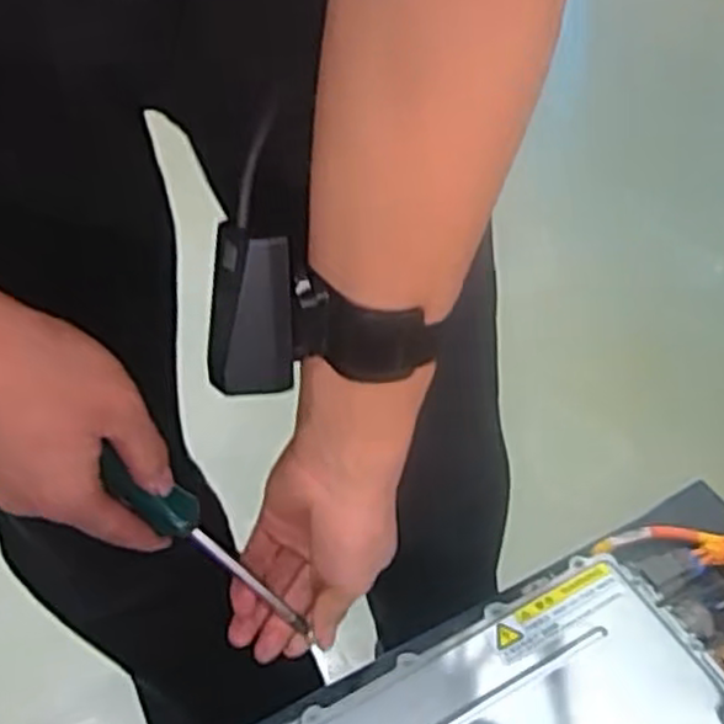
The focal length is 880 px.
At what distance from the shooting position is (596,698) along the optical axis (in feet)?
1.687

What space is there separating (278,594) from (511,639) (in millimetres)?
167

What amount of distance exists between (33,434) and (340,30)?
194mm

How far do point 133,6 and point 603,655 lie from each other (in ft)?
1.446

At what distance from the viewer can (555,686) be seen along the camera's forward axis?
52.2 cm

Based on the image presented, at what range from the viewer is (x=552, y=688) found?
521mm

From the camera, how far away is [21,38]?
15.70 inches

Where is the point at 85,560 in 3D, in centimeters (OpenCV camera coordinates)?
(-18.5, 13.7, 60.8)

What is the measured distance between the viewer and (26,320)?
1.201ft

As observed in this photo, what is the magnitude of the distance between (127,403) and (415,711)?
0.920ft

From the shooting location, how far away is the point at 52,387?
368 millimetres

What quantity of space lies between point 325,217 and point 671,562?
392 mm

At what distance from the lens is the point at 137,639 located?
675mm

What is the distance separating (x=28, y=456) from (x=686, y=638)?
1.351ft

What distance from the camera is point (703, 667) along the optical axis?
1.710 ft

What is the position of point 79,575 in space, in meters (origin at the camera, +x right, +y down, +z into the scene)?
(-0.189, 0.147, 0.605)

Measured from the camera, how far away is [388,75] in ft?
1.033

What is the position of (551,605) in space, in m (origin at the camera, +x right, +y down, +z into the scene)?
(0.127, 0.163, 0.562)
